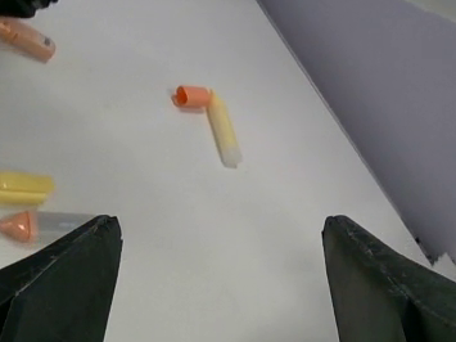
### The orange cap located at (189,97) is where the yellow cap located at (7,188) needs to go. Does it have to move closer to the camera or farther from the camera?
farther

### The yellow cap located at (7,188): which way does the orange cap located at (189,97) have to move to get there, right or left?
left

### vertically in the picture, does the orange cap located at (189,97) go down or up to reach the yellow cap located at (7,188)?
down

